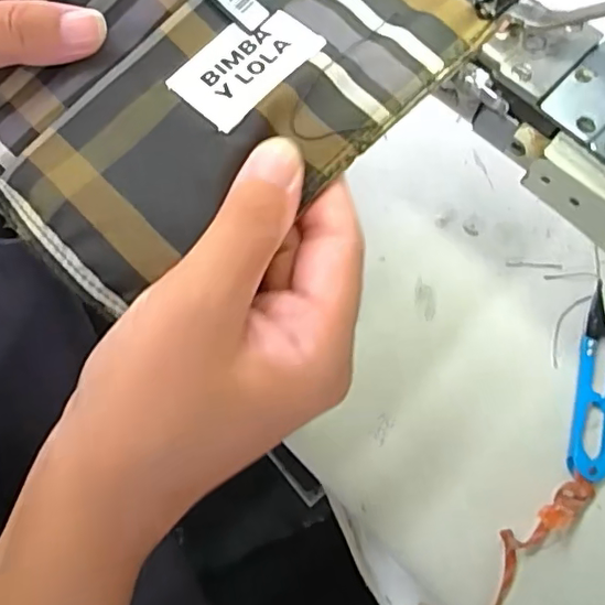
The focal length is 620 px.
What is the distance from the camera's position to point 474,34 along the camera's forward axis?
0.711 feet

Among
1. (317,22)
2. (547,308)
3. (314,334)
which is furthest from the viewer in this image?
(547,308)

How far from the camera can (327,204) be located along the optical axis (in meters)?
0.21

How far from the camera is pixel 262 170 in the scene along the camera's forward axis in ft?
0.65

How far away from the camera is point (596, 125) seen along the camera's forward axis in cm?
21.5

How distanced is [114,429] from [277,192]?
0.09 m

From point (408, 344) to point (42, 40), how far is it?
0.22 metres

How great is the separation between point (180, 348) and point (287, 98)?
0.311 feet

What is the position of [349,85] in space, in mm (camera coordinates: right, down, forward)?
(16, -76, 209)

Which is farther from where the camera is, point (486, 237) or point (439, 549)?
point (486, 237)

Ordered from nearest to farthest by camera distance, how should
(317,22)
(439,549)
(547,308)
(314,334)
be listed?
(314,334) < (317,22) < (439,549) < (547,308)

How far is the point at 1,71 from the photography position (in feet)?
0.71

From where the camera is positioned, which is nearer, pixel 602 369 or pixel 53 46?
pixel 53 46

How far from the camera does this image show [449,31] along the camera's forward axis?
0.21 meters

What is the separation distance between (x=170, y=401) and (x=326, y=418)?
0.502 feet

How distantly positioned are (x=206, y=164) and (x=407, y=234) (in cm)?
16.8

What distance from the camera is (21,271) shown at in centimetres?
43.8

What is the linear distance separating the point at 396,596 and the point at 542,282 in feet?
0.59

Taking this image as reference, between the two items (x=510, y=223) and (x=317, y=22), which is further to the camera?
(x=510, y=223)

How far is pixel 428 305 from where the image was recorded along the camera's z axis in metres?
0.33

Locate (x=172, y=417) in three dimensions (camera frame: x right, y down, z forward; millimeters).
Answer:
(-37, 31, 174)

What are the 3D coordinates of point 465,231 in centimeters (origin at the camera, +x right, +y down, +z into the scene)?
(9.0, -4.1, 35.0)

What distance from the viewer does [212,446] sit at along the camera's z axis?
0.18 metres
